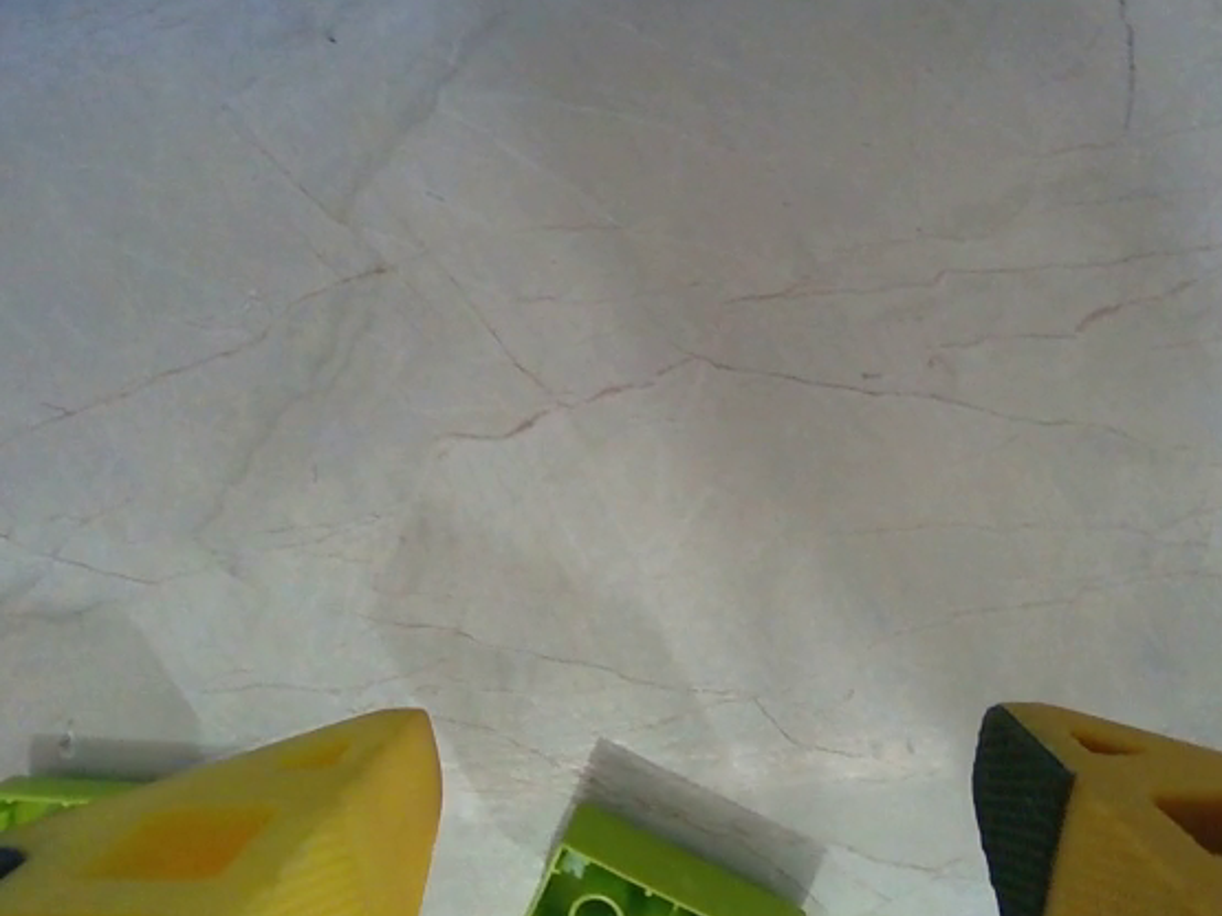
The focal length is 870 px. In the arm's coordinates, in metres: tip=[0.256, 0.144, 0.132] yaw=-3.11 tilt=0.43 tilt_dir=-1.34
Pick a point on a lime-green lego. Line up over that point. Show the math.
Lime-green lego: at (619, 892)
Spot straight below the gripper: (749, 551)
Offset right in the picture ≈ -0.031 m
Offset up in the picture ≈ -0.079 m
Picture right, in the arm's axes = (cos(yaw), sin(yaw)) = (cos(-3.11), sin(-3.11)) = (-1.000, -0.032)
Picture up, in the arm's axes = (-sin(yaw), cos(yaw)) = (0.032, -1.000)
Move = offset right × picture right + offset up × picture up = -0.031 × (-1.000, -0.032) + (-0.079) × (0.032, -1.000) = (0.028, 0.080) m
Target = tip + move = (0.256, 0.144) + (0.028, 0.080) = (0.284, 0.224) m
Distance to move = √(0.028² + 0.080²) = 0.085 m
Lined up to begin with (within 0.02 m)? 0.085 ≥ 0.02, so no
